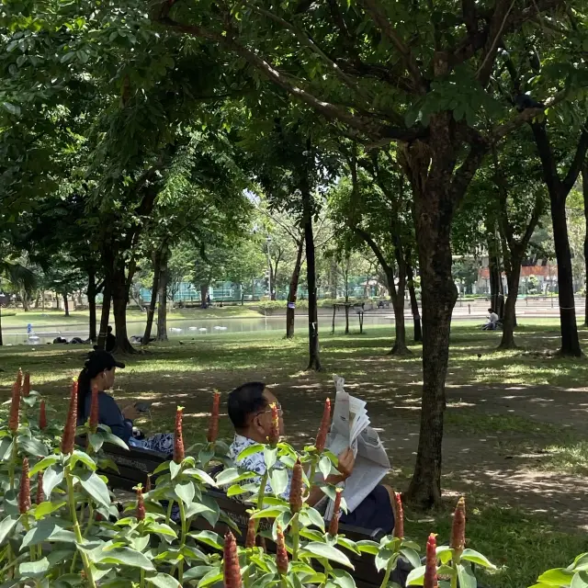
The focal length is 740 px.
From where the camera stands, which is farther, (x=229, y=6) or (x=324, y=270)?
(x=324, y=270)

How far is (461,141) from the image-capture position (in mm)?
5293

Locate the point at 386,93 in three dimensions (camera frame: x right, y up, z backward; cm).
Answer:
(77, 167, -611)

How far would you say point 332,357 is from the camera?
1762 centimetres

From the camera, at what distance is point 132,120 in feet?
22.5

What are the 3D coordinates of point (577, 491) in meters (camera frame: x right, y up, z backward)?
(2.22, -1.54, -5.77)

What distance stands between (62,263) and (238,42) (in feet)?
55.4

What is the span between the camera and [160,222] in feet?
59.2

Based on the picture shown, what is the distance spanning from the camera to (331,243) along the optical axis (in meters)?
26.4

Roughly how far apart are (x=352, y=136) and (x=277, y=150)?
7136 mm

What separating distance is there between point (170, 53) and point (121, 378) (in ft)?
27.6

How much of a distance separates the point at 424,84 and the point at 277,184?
8.55 meters

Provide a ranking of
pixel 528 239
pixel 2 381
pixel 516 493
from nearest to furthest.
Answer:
pixel 516 493, pixel 2 381, pixel 528 239

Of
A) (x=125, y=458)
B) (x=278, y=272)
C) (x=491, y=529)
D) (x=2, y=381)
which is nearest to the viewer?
(x=125, y=458)

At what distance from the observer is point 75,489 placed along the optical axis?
1935 millimetres

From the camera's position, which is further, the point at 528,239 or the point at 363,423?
the point at 528,239

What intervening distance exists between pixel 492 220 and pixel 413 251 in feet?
8.37

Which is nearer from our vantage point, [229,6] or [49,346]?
[229,6]

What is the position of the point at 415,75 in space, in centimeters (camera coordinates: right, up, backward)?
(90, 161, -545)

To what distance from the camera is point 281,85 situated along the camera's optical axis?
5840 mm

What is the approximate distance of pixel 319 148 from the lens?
13328 mm

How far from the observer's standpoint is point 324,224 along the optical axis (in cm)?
3503

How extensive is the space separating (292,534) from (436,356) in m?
3.76
